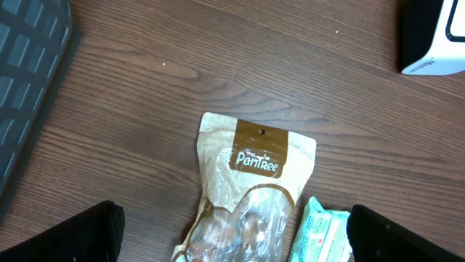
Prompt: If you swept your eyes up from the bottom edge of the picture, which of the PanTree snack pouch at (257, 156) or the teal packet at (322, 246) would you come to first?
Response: The teal packet.

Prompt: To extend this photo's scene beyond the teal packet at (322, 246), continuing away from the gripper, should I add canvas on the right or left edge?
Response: Right.

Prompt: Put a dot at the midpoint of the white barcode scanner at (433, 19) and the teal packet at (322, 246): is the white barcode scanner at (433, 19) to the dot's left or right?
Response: Right.

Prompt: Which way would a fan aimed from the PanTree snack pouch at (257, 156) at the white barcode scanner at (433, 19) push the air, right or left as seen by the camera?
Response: Right.

